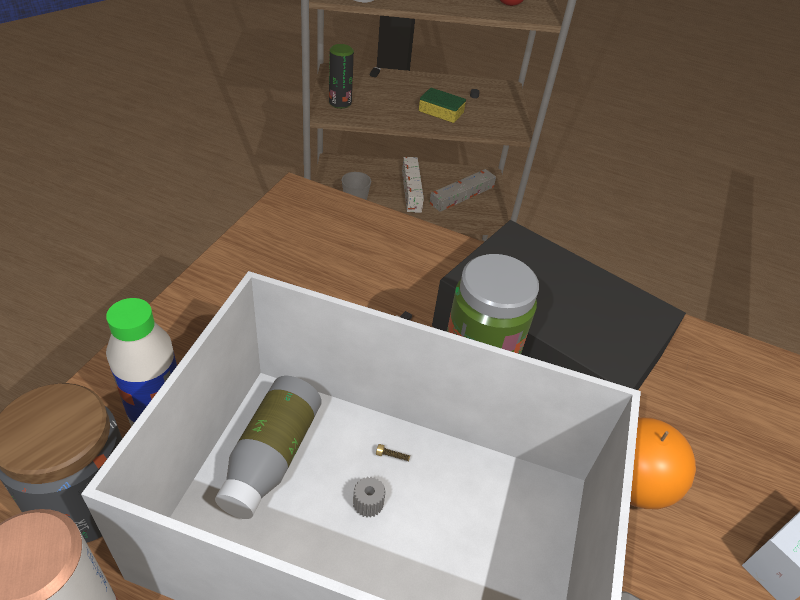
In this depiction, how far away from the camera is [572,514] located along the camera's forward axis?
0.524m

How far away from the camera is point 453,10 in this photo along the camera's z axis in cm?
134.2

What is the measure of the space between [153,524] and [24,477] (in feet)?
0.330

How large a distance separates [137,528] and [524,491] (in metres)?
0.292

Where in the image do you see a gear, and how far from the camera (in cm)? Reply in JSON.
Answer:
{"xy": [369, 496], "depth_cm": 49.8}

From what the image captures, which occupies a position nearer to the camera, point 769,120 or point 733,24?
point 769,120

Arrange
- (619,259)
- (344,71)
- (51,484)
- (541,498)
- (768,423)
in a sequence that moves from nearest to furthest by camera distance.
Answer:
1. (51,484)
2. (541,498)
3. (768,423)
4. (344,71)
5. (619,259)

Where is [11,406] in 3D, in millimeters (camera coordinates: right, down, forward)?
(-253, 69, 437)

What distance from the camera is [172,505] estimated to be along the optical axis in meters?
0.492

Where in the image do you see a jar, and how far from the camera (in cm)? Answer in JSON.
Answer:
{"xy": [56, 449], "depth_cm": 41.8}

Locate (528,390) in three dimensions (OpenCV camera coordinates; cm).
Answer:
(9.5, 6.7, 49.5)

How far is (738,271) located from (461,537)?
1.938 metres

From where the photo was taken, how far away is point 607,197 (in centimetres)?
234.5

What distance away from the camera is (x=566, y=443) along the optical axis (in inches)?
20.54

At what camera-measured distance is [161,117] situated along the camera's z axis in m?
2.449

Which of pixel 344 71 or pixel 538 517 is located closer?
pixel 538 517

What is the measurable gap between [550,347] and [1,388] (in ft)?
4.869

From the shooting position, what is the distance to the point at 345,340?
0.524 meters

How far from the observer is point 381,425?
22.27 inches
